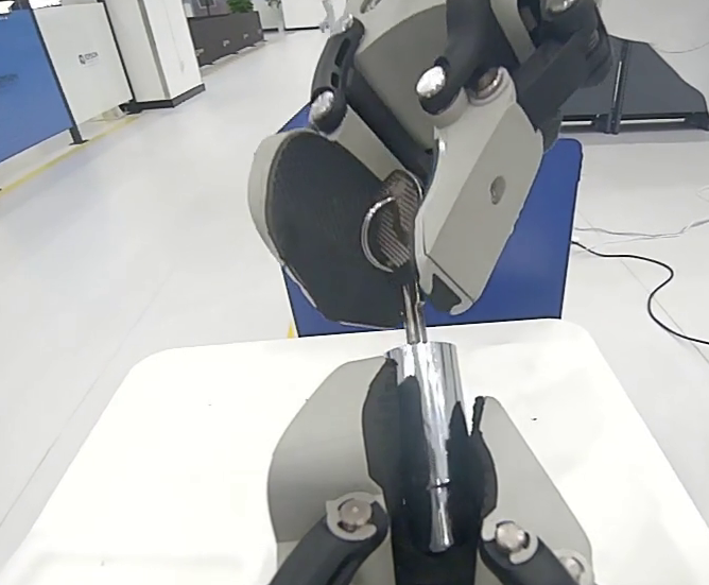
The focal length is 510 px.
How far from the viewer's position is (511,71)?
0.131 m

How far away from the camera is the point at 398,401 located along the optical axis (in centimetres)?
12.0

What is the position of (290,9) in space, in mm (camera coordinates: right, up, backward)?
(-711, 3258, -6797)

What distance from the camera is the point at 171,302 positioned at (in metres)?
2.235

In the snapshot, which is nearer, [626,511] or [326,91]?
[326,91]

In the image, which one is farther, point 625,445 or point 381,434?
point 625,445

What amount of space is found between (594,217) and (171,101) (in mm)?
4870

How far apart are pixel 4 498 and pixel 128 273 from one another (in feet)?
4.438

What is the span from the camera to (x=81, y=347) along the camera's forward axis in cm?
199.3

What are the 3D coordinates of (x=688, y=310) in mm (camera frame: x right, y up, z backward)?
(1240, -42, -1755)

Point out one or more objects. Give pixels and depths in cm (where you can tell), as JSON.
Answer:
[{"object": "shiny metal cylinder lock", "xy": [436, 443], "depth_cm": 11.0}, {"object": "key", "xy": [401, 242]}]

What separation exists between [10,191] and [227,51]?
11.981 ft

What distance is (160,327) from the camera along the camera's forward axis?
6.737 feet

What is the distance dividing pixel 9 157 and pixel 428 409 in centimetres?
508.6

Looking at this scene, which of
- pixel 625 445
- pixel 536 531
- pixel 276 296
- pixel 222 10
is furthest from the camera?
pixel 222 10

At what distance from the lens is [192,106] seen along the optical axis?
6.155 m

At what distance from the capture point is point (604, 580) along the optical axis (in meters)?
0.329

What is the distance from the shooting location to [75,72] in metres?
5.197
